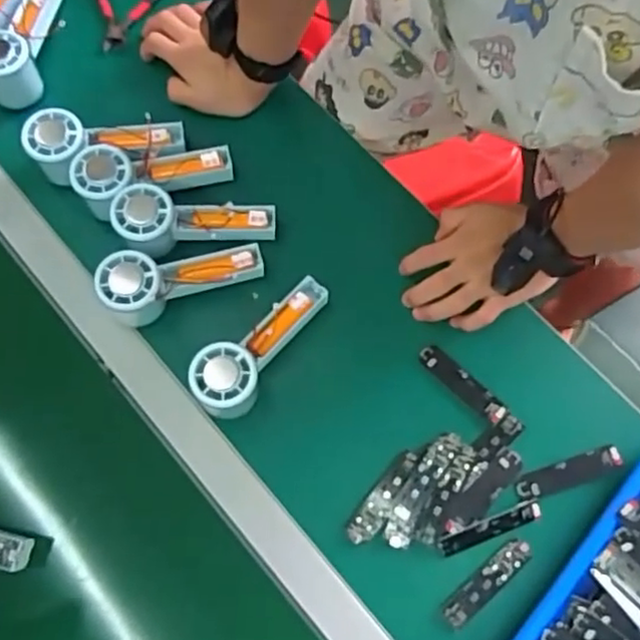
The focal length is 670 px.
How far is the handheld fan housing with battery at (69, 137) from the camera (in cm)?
67.1
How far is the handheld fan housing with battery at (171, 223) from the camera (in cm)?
64.1
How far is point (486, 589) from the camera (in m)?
0.56
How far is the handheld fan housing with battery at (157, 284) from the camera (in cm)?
63.0
